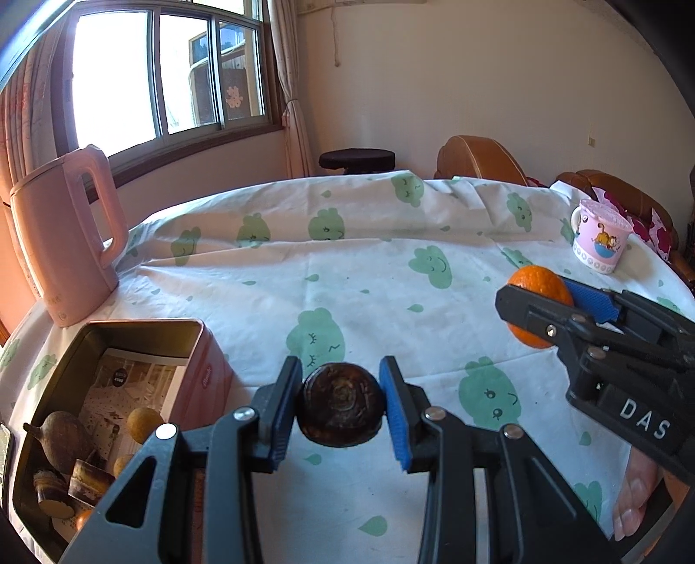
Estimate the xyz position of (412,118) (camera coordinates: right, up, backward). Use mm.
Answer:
(624, 1554, -1866)

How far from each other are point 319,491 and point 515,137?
2.666 meters

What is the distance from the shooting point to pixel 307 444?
133mm

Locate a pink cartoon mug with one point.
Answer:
(601,238)

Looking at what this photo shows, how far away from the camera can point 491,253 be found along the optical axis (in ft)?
0.922

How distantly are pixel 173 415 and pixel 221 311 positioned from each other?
137 millimetres

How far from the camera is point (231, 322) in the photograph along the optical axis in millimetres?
215

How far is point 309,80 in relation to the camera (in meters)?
1.805

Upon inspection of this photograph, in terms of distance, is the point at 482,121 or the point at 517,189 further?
the point at 482,121

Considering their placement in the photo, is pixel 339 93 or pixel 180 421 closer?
pixel 180 421

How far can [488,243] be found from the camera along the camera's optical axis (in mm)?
300

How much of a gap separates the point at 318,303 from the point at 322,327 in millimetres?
30

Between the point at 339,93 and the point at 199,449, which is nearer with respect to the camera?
the point at 199,449

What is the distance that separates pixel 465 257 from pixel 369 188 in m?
0.151

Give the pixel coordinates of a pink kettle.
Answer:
(65, 234)

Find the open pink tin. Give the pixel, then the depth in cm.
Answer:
(130, 330), 16.0 cm

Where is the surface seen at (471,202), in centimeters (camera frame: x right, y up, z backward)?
(17.9, 12.9, -31.4)

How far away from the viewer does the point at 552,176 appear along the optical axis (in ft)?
5.630

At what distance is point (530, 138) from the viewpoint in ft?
5.226

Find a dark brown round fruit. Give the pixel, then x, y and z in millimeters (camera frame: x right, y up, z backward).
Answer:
(341,405), at (1, -41, -95)

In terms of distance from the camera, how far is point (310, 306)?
225 mm
